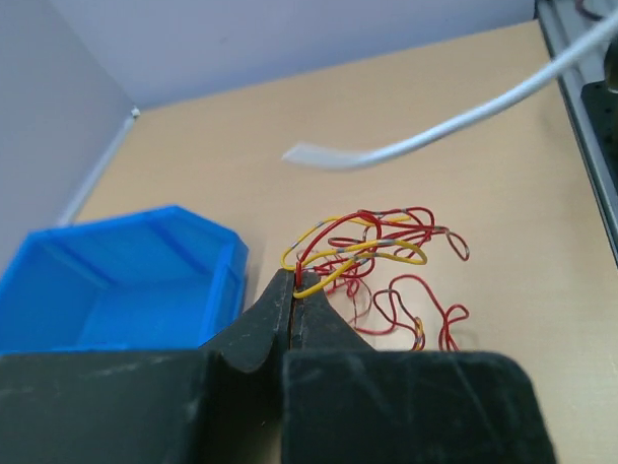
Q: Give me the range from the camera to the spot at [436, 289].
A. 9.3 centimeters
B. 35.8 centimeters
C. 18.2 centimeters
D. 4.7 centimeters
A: B. 35.8 centimeters
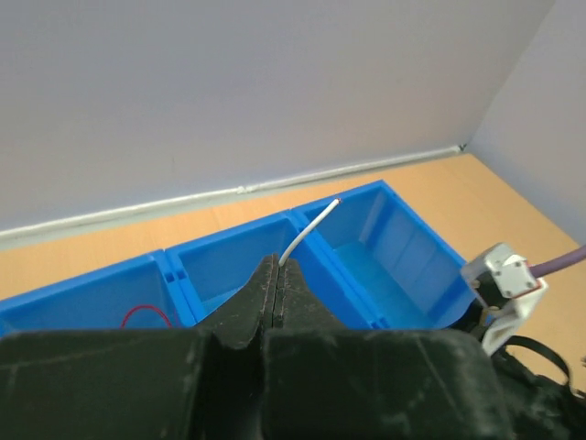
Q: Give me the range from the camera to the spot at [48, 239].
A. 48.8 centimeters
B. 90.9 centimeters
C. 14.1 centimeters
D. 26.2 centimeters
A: A. 48.8 centimeters
